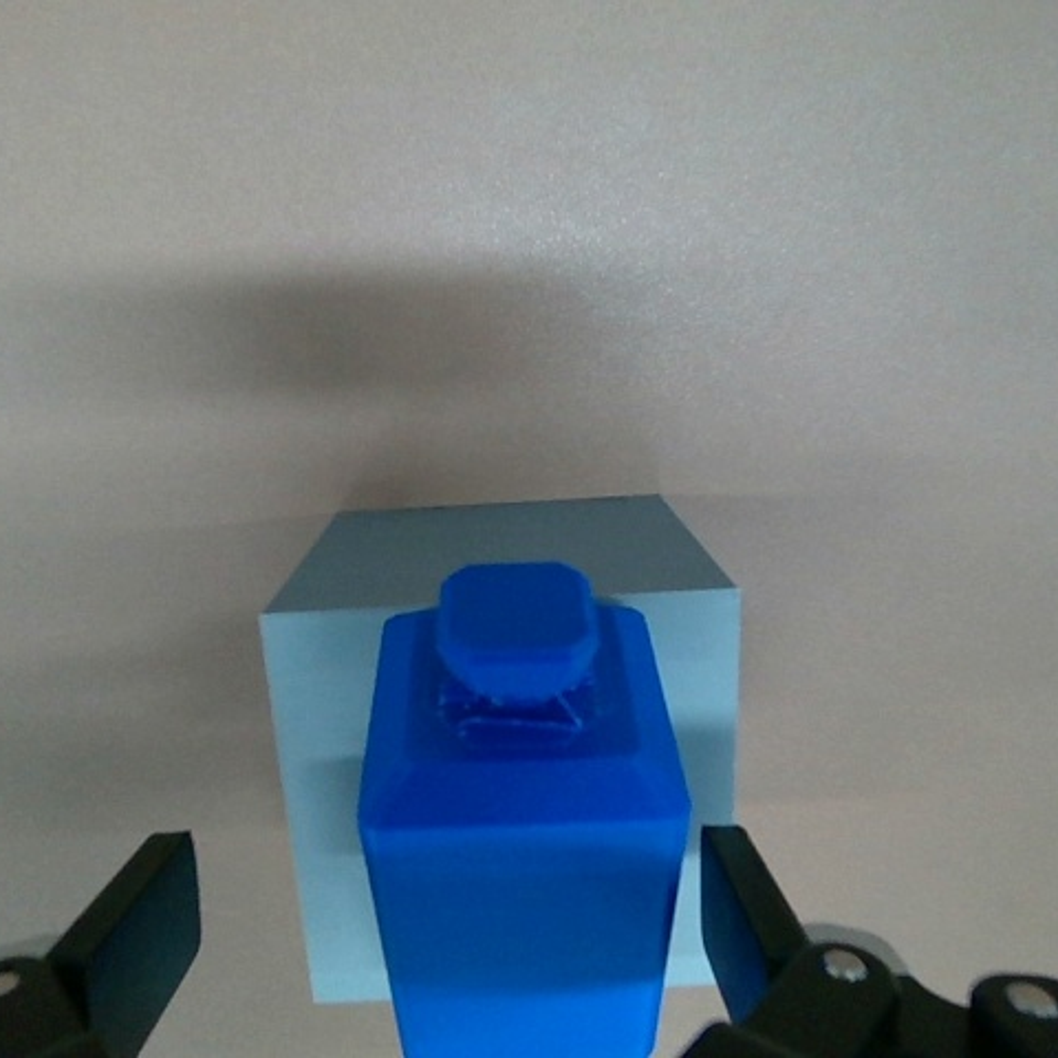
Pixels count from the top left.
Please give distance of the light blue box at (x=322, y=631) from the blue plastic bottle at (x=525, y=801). I get 2.4 in.
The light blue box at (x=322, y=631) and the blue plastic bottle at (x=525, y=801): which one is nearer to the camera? The nearer one is the blue plastic bottle.
